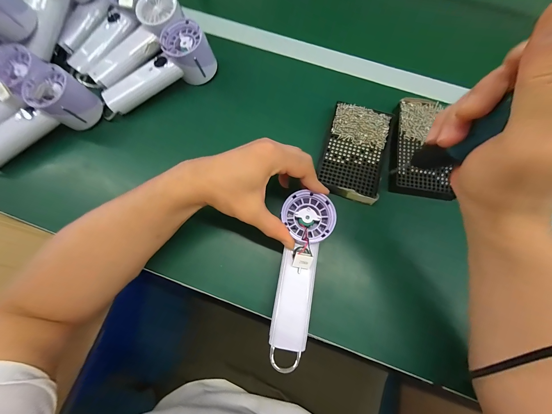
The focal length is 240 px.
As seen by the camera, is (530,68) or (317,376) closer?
(530,68)

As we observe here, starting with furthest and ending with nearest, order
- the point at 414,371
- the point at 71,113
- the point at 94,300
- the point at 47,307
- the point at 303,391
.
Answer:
the point at 303,391, the point at 71,113, the point at 414,371, the point at 94,300, the point at 47,307

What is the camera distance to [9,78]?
1.075 ft

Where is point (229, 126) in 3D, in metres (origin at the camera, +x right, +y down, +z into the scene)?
(-0.091, -0.158, 0.468)

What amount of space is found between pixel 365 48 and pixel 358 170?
22.50 inches

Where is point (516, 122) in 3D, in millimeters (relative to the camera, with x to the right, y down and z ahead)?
(127, -45, 127)

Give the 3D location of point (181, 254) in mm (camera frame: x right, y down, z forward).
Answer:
(-143, 72, 363)

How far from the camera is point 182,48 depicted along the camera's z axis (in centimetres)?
34.9

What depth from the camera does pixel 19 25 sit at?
342 millimetres

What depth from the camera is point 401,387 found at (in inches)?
28.38

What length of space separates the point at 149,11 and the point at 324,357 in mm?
688

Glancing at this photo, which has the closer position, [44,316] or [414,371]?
[44,316]

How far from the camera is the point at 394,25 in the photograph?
0.643 m

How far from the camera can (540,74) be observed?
0.371ft

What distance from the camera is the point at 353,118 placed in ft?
1.148

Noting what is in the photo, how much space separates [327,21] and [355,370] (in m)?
0.907

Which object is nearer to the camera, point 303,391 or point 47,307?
point 47,307

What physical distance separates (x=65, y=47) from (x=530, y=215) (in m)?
0.606

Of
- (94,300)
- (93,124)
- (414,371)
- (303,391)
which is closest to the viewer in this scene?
(94,300)

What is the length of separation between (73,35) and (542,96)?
57.1cm

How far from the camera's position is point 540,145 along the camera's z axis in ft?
0.402

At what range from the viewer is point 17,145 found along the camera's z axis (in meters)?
0.342

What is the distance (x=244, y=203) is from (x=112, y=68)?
12.77 inches
